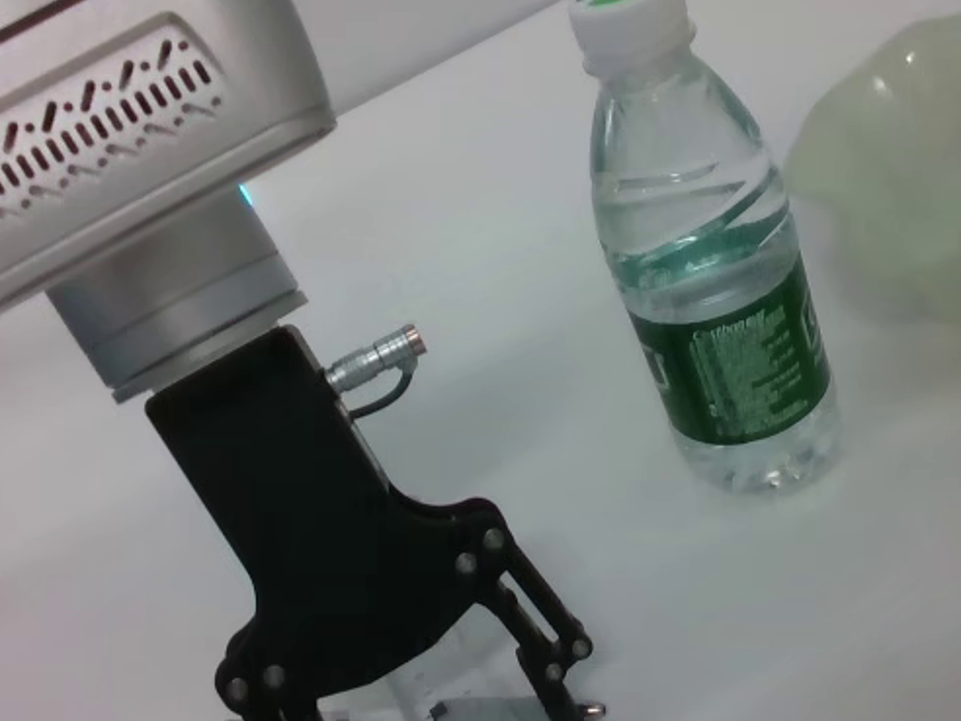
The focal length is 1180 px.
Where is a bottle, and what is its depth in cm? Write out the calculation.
Location: (692, 212)
Edge pixels: (607, 262), (786, 198)
Size in the image = sqrt((786 - 607)**2 + (262 - 198)**2) = 190 px
Actual size ~ 5.8 cm
Distance = focal length * actual size / size in the image = 1180 * 5.8 / 190 = 36.0 cm
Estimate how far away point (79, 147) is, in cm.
23.9
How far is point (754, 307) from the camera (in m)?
0.364
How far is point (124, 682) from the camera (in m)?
0.456
